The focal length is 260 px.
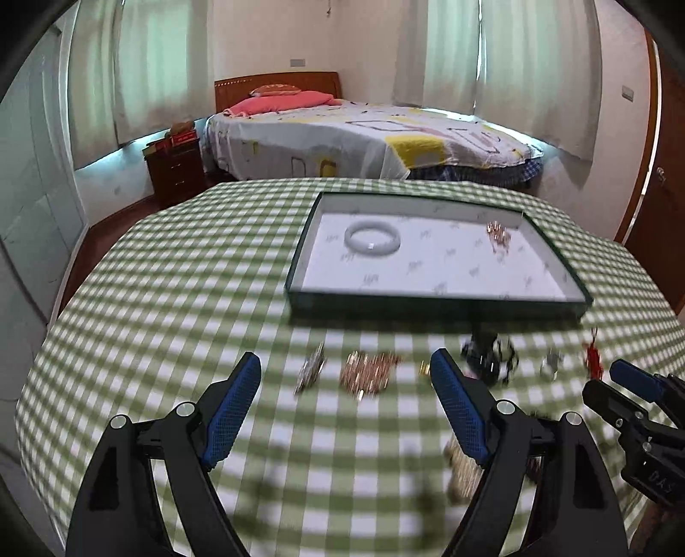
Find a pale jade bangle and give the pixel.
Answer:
(373, 240)

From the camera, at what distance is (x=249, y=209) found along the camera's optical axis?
0.406 meters

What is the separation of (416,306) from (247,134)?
1.349 m

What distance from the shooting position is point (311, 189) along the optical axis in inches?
17.90

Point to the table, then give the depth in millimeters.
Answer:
(171, 274), 282 millimeters

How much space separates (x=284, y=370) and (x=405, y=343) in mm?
101

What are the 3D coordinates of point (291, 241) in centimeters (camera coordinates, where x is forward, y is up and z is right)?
(33.0, 5.9, -7.0)

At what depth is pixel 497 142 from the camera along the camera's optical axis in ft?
3.401

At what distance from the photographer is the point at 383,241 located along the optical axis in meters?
0.326

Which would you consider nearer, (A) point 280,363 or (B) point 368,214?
(A) point 280,363

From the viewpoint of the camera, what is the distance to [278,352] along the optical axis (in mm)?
207

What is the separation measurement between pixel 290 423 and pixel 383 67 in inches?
107.99

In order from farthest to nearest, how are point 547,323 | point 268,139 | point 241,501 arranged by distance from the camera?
point 268,139 > point 547,323 > point 241,501

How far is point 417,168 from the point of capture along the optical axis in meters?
0.629

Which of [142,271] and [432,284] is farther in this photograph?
[142,271]

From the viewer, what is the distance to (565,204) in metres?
1.241

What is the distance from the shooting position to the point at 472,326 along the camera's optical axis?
225 millimetres

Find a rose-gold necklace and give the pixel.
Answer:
(499, 236)

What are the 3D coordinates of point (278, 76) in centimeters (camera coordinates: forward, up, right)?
(187.2, 203.5, -65.5)

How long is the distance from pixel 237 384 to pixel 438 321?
7.38 inches
